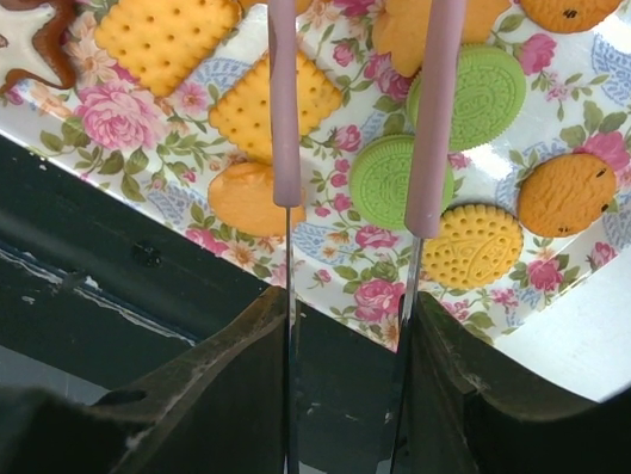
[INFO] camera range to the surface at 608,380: 30.4 cm.
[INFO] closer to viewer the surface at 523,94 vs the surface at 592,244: The surface at 523,94.
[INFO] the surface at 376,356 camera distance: 30.0 cm.
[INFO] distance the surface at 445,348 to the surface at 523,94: 13.1 cm.
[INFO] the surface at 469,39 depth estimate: 17.6 cm.
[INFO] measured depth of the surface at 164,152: 22.6 cm.
